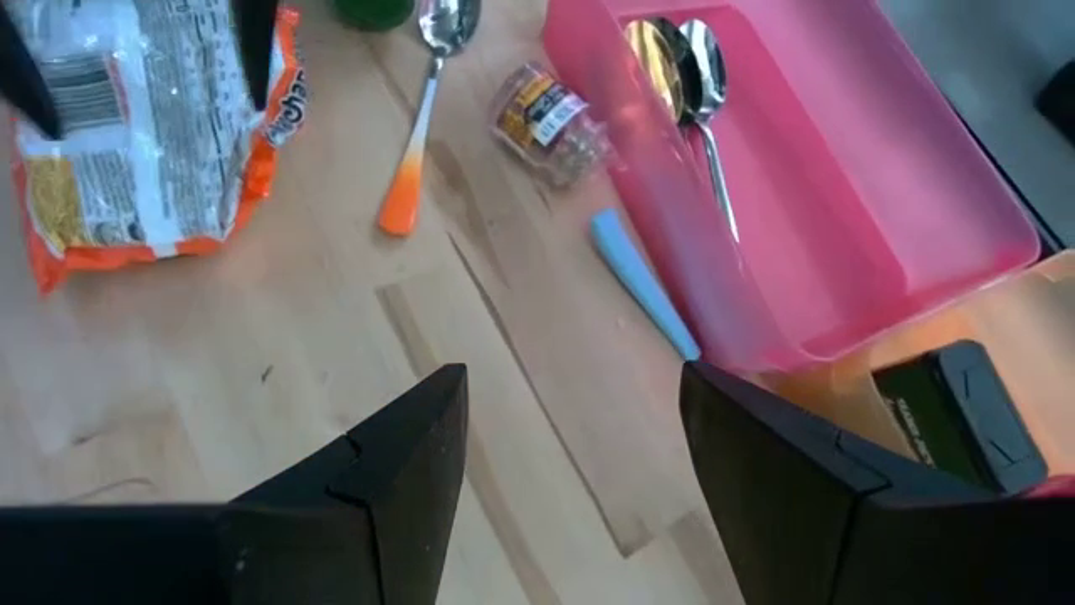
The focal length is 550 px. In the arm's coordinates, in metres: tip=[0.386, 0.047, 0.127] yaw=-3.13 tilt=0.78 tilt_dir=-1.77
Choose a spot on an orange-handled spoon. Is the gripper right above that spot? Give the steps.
Orange-handled spoon: at (412, 160)
Going straight down, the gripper lands at: (495, 463)
Offset right in the picture: about -0.047 m
Offset up in the picture: about 0.144 m
Picture right, in the arm's axes = (cos(yaw), sin(yaw)) = (cos(-3.13), sin(-3.13)) = (-1.000, -0.012)
Picture up, in the arm's axes = (-sin(yaw), cos(yaw)) = (0.012, -1.000)
Move = offset right * picture right + offset up * picture up = -0.047 * (-1.000, -0.012) + 0.144 * (0.012, -1.000) = (0.049, -0.143) m
Target = tip + move = (0.386, 0.047) + (0.049, -0.143) = (0.435, -0.096) m
Length of the move = sqrt(0.049^2 + (-0.143)^2) = 0.151 m
Lined up (within 0.02 m)? 0.151 >= 0.02, so no
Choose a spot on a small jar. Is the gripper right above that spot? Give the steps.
Small jar: at (546, 110)
Going straight down, the gripper lands at: (495, 463)
Offset right in the picture: about 0.014 m
Offset up in the picture: about 0.158 m
Picture right, in the arm's axes = (cos(yaw), sin(yaw)) = (cos(-3.13), sin(-3.13)) = (-1.000, -0.012)
Picture up, in the arm's axes = (-sin(yaw), cos(yaw)) = (0.012, -1.000)
Move = offset right * picture right + offset up * picture up = 0.014 * (-1.000, -0.012) + 0.158 * (0.012, -1.000) = (-0.012, -0.158) m
Target = tip + move = (0.386, 0.047) + (-0.012, -0.158) = (0.374, -0.111) m
Length of the move = sqrt((-0.012)^2 + (-0.158)^2) = 0.158 m
Lined up (within 0.02 m)? 0.158 >= 0.02, so no
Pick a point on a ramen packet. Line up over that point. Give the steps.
Ramen packet: at (143, 135)
Going straight down, the gripper lands at: (495, 463)
Offset right in the picture: about -0.147 m
Offset up in the picture: about 0.113 m
Picture right, in the arm's axes = (cos(yaw), sin(yaw)) = (cos(-3.13), sin(-3.13)) = (-1.000, -0.012)
Picture up, in the arm's axes = (-sin(yaw), cos(yaw)) = (0.012, -1.000)
Move = offset right * picture right + offset up * picture up = -0.147 * (-1.000, -0.012) + 0.113 * (0.012, -1.000) = (0.148, -0.111) m
Target = tip + move = (0.386, 0.047) + (0.148, -0.111) = (0.534, -0.064) m
Length of the move = sqrt(0.148^2 + (-0.111)^2) = 0.185 m
Lined up before the move (within 0.02 m)? 0.185 >= 0.02, so no
